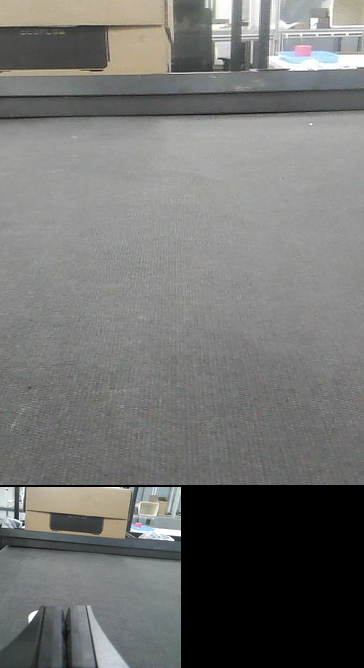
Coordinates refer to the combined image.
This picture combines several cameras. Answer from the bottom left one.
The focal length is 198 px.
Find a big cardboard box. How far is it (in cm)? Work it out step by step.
Position in the image: (76, 508)
Opposite edges: (25, 504), (128, 514)
Apparent size = √((128 - 25)² + (514 - 504)²) = 103 px
Real size ≈ 46.1 cm
Distance = focal length · real size / apparent size = 198 · 46.1 / 103 = 88.6 cm
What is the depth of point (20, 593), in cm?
47.9
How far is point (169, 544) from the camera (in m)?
0.929
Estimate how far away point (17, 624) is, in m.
0.366
